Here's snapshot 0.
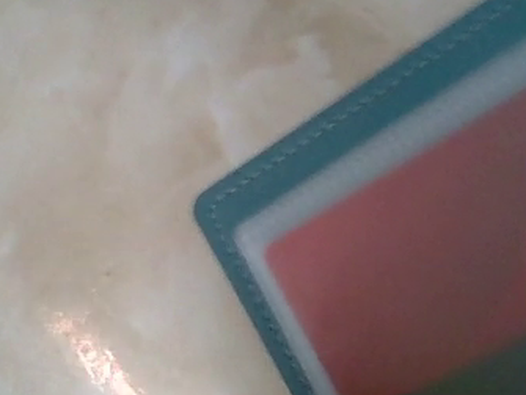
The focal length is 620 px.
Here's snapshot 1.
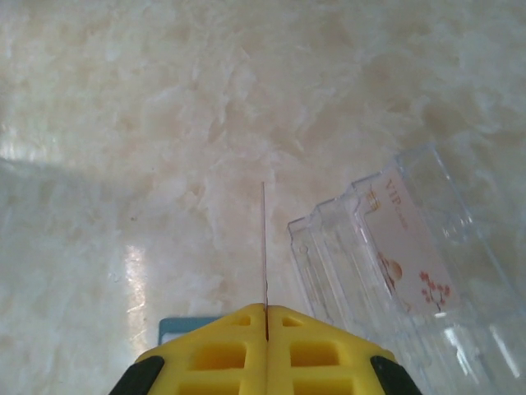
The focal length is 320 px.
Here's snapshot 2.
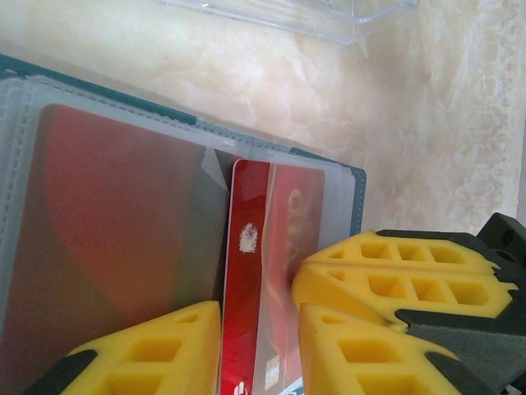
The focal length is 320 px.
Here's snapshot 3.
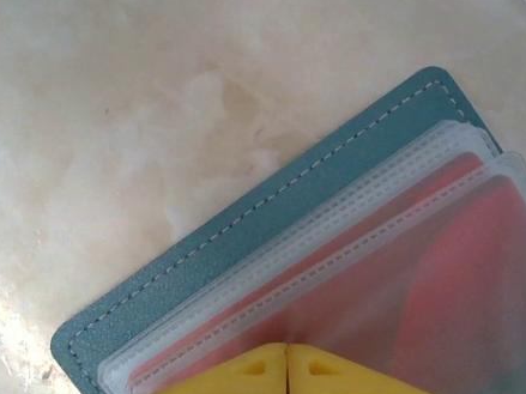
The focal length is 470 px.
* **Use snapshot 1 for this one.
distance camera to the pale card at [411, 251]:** 192 millimetres
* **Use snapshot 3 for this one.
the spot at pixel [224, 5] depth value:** 108 millimetres
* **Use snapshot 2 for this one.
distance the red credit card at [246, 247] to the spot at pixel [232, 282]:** 12 millimetres
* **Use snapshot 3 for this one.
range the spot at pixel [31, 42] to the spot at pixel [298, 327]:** 88 millimetres
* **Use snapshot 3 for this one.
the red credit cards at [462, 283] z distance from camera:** 105 millimetres
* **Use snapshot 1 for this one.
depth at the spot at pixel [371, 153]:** 299 millimetres
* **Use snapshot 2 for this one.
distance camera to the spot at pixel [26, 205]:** 62 millimetres
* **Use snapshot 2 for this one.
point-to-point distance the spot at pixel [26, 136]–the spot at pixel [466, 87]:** 322 millimetres
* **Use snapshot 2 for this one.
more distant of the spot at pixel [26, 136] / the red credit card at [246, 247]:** the red credit card at [246, 247]
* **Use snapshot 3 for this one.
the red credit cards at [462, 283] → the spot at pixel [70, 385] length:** 90 millimetres
